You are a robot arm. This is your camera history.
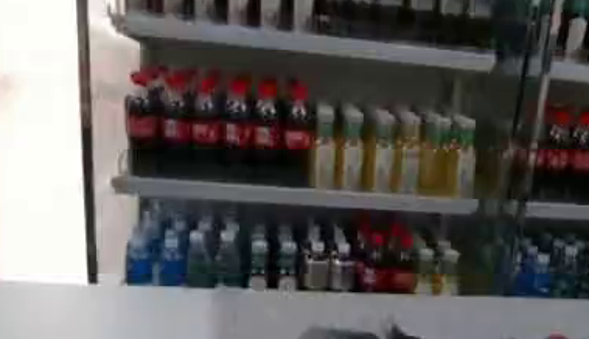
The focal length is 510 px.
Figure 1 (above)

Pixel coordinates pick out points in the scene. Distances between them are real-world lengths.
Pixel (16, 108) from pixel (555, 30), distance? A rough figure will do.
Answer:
5 feet
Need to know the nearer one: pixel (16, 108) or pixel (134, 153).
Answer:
pixel (134, 153)
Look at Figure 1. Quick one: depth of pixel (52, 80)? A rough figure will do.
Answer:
6 feet
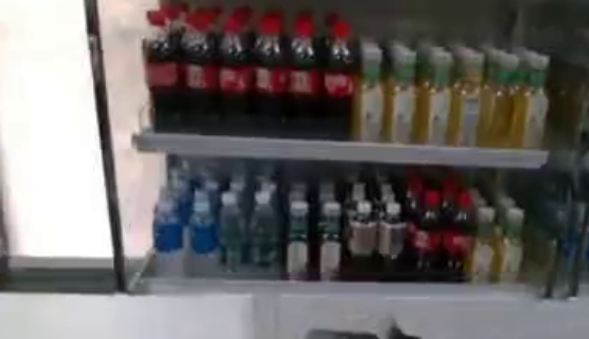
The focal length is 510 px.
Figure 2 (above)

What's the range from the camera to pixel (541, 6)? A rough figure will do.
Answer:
4 feet
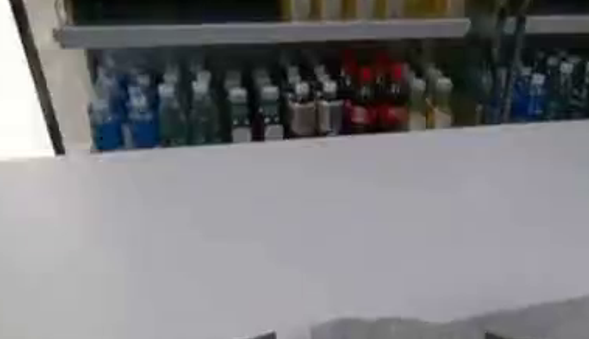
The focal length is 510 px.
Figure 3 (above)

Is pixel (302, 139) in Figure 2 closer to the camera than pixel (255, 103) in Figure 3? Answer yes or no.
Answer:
yes
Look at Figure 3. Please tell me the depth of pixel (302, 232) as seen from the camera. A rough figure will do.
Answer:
1 foot
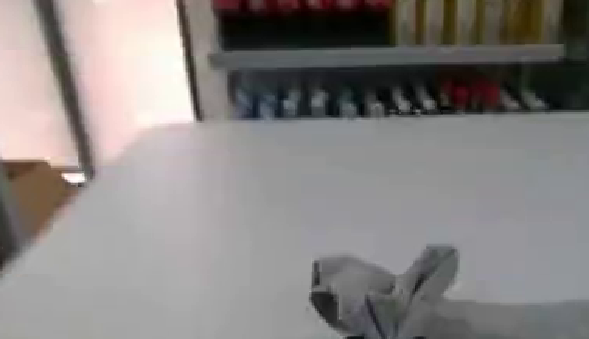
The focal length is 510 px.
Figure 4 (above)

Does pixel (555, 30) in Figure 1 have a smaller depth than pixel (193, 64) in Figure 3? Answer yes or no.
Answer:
yes
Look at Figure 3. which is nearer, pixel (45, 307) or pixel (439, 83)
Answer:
pixel (45, 307)
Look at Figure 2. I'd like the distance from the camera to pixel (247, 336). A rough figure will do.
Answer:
1 foot
